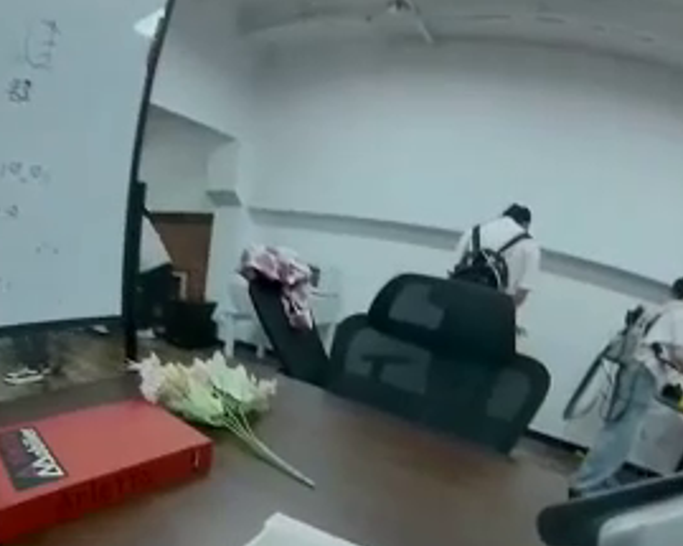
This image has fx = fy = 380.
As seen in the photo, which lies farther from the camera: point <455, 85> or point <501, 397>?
point <455, 85>
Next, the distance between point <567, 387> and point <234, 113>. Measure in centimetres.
370
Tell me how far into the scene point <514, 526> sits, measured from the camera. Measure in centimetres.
36
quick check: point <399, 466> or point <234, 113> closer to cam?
point <399, 466>
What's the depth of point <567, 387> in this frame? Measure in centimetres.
248
